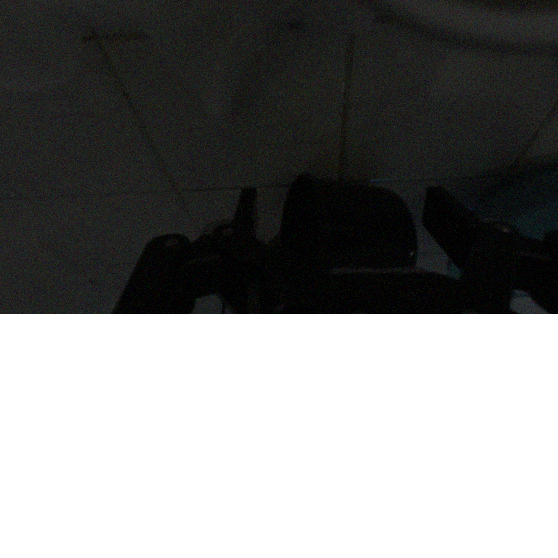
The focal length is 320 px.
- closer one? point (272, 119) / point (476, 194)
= point (272, 119)
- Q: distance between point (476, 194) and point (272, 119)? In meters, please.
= 0.158
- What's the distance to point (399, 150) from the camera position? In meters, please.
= 0.193
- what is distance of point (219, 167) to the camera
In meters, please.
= 0.207
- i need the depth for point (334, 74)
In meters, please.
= 0.155
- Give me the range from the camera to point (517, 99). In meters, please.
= 0.165
